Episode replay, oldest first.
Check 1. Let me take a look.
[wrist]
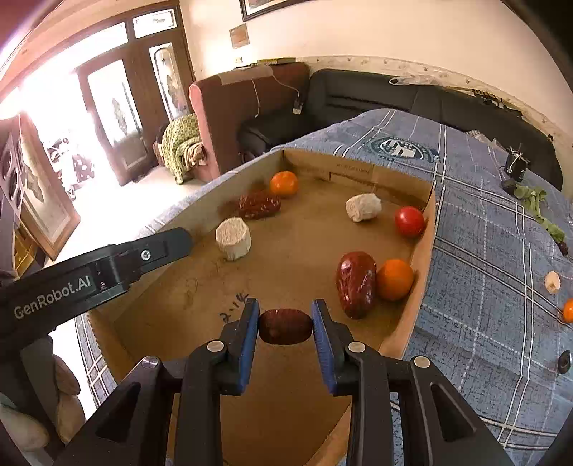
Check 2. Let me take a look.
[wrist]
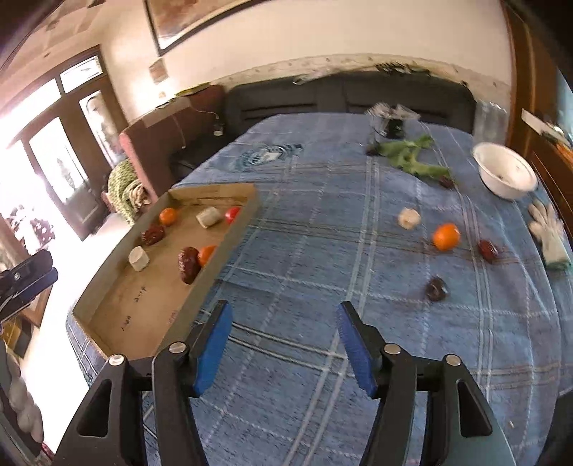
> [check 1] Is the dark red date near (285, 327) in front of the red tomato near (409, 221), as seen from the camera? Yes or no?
Yes.
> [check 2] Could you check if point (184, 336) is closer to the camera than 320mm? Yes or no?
Yes.
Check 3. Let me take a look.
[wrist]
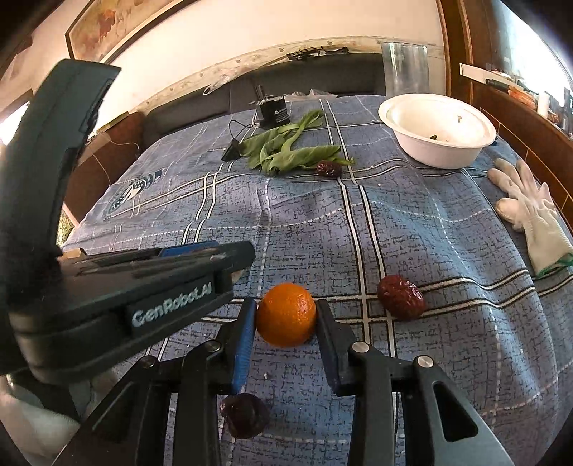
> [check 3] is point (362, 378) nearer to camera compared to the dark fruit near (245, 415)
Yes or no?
Yes.
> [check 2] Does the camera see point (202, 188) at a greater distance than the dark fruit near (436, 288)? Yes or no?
Yes.
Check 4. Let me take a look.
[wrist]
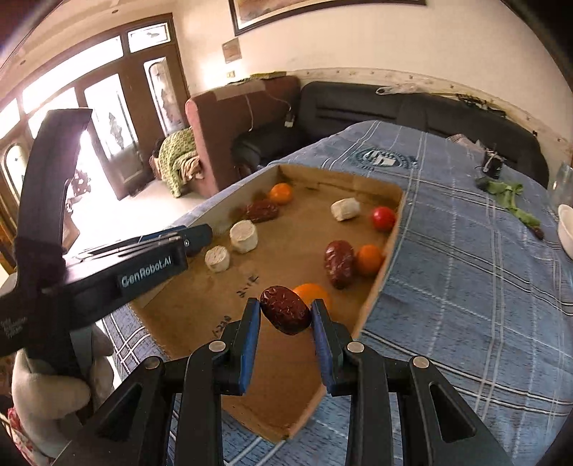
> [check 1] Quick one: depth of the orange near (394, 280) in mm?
The orange near (394, 280) sits about 134mm away.
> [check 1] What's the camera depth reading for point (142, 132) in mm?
It's roughly 2286mm from the lens.
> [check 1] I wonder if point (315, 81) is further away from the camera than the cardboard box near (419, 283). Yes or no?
Yes.
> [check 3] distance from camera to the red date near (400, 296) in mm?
Depth: 109mm.
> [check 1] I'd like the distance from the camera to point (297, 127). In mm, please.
Maybe 1310mm.
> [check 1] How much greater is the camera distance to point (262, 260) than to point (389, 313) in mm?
About 48mm further away.
